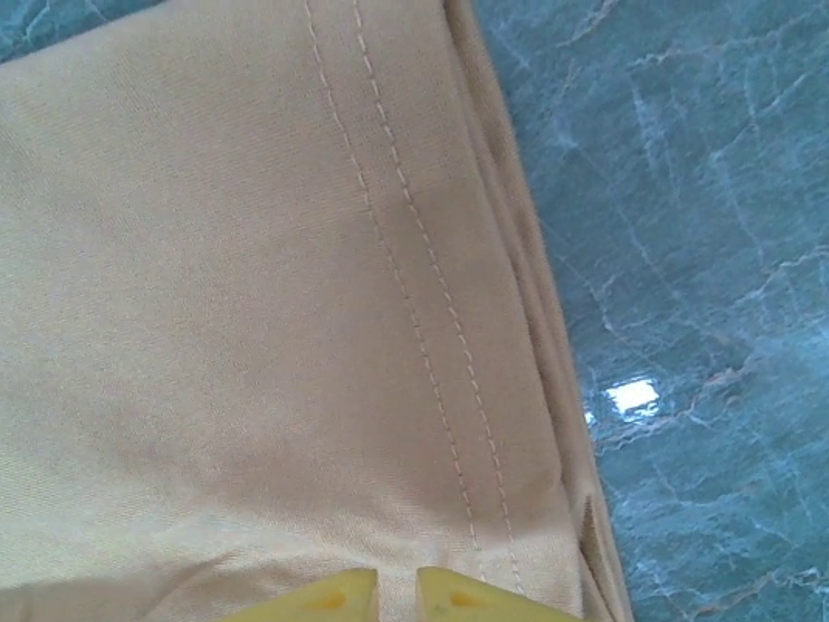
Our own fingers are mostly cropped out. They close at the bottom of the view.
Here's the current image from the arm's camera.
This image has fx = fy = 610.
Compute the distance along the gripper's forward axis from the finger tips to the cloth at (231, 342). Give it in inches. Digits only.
1.2
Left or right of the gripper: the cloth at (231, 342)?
left
